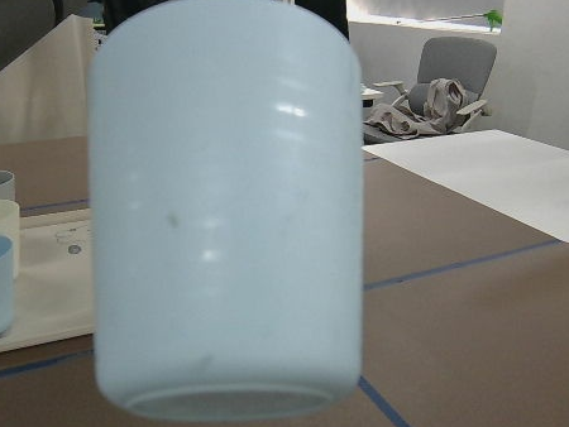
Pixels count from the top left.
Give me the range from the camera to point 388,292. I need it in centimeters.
Around 65.6 cm.
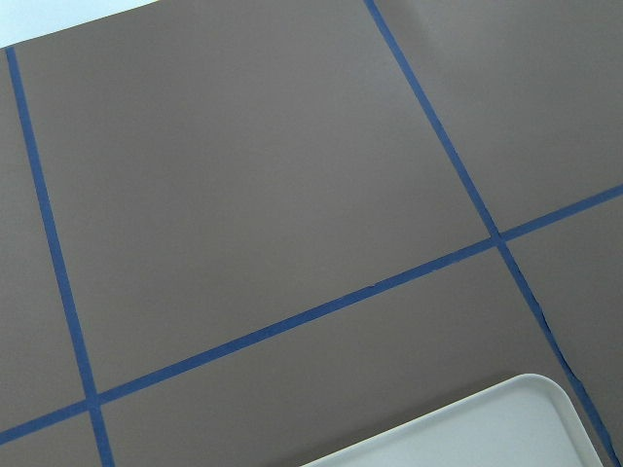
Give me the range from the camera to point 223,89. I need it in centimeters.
Around 49.0 cm.
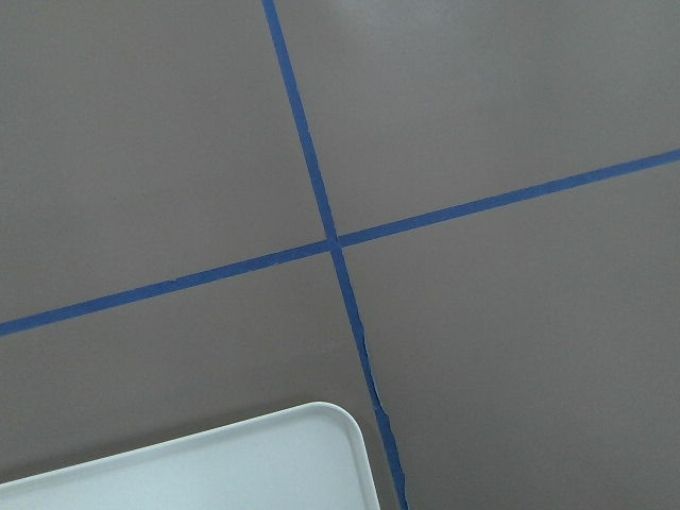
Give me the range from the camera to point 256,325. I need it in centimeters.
Around 39.8 cm.
